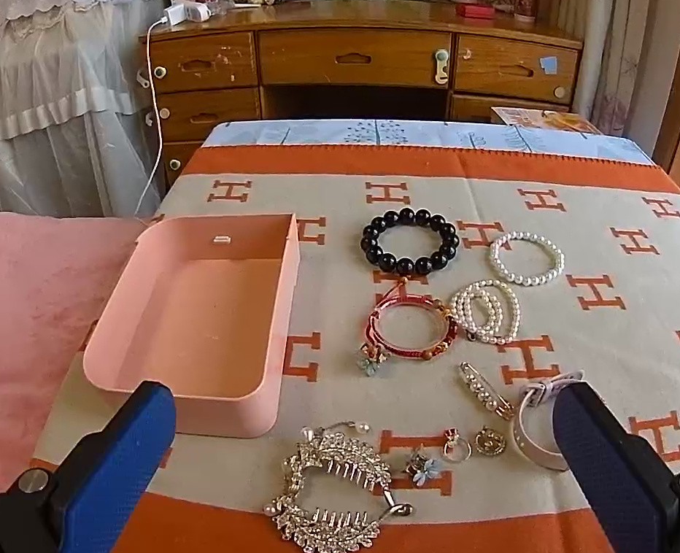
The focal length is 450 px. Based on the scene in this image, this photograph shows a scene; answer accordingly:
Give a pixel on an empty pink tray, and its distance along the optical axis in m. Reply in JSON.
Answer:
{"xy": [195, 319], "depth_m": 0.342}

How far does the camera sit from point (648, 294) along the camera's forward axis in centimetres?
34.0

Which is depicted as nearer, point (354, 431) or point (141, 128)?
point (354, 431)

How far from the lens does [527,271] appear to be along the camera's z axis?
1.220 feet

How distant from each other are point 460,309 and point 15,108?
1415 millimetres

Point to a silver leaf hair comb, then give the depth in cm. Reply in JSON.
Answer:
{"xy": [333, 487], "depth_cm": 24.1}

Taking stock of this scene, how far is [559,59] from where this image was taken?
0.942 m

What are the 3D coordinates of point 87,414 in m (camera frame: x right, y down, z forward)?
(-0.180, 0.100, 0.274)

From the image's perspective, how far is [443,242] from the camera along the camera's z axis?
15.54 inches

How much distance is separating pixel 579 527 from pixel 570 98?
1.109 meters

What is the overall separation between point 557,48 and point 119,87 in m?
1.209

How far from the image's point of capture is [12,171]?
1.183m

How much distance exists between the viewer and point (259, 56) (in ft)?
3.424

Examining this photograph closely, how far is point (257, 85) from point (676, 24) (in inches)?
41.78

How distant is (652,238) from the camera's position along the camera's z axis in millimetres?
400

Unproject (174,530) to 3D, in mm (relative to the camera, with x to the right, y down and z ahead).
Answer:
(-97, 148, 218)

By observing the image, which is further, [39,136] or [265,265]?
[39,136]

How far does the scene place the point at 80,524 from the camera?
0.205 ft

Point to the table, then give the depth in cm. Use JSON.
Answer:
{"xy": [654, 276], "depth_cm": 35.7}

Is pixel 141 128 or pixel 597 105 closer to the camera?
pixel 597 105

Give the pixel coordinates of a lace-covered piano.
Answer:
[20,71]

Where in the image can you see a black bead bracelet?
(410,243)

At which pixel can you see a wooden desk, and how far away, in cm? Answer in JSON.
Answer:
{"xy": [362, 57], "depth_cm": 102.1}
